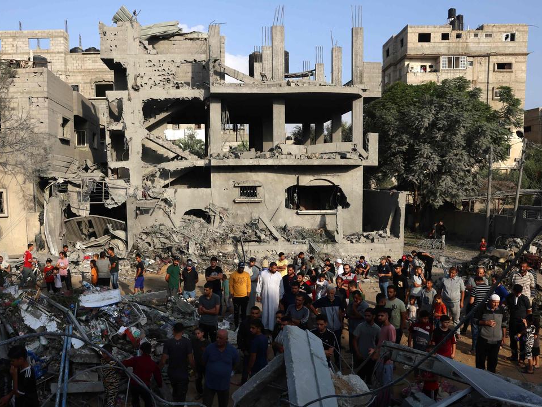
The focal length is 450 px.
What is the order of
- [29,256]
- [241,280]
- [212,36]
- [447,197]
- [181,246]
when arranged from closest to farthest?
[241,280] < [29,256] < [181,246] < [212,36] < [447,197]

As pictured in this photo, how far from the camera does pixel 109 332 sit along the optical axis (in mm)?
8099

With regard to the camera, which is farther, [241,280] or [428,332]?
[241,280]

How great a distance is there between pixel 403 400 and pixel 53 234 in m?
15.5

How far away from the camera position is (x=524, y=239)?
18.0 metres

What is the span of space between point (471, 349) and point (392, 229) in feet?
40.4

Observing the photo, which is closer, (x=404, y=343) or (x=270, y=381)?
(x=270, y=381)

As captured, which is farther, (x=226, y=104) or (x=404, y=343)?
(x=226, y=104)

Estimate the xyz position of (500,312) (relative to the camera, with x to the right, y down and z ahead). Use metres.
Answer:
(3.69, 1.76, 7.46)

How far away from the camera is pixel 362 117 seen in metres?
22.5

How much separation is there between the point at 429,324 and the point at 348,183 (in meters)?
15.2

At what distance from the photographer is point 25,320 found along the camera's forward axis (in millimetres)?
7755

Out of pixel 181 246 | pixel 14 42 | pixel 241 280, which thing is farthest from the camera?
pixel 14 42

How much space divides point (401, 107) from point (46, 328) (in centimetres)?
2817

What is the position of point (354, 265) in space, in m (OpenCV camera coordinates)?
(3.34, 2.47, 18.28)

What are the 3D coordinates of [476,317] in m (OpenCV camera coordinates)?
(3.59, 1.99, 8.09)

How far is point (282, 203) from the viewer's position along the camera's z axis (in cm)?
2149

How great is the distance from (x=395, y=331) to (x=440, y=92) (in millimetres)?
27389

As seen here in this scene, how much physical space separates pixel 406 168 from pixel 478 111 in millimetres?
6912

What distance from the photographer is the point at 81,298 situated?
8611 millimetres

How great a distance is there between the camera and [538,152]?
3967cm

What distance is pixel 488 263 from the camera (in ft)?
43.9

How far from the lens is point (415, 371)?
20.8 feet
